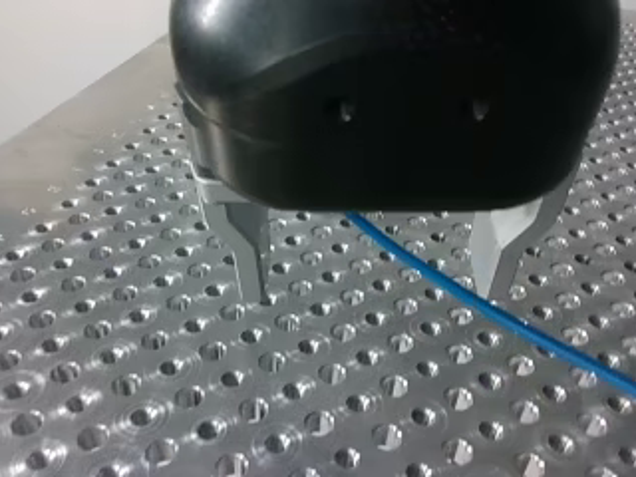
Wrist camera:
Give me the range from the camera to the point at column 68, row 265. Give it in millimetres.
236 mm

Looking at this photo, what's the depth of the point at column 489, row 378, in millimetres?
197 mm

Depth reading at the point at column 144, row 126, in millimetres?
338 mm

